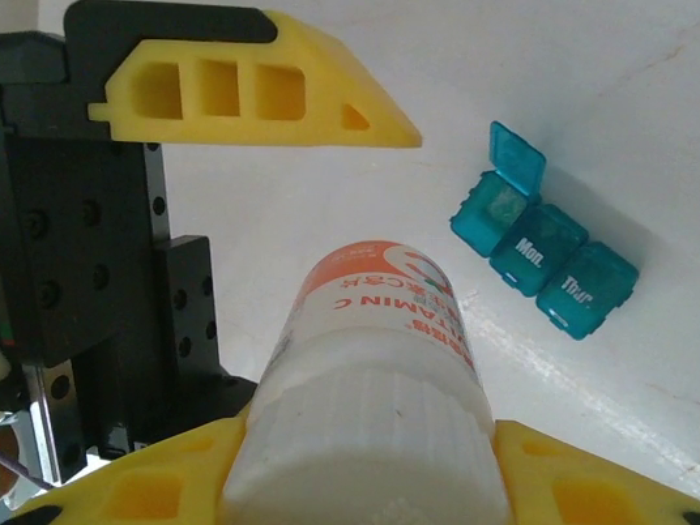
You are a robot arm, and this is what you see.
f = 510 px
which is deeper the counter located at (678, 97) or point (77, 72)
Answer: counter located at (678, 97)
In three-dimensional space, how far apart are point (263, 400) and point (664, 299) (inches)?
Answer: 8.6
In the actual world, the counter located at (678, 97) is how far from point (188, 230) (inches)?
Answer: 14.3
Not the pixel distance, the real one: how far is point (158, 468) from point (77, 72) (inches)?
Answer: 3.0
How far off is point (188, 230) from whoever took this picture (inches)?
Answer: 17.5
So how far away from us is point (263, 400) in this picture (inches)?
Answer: 3.1
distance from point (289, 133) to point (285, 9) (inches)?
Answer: 10.5
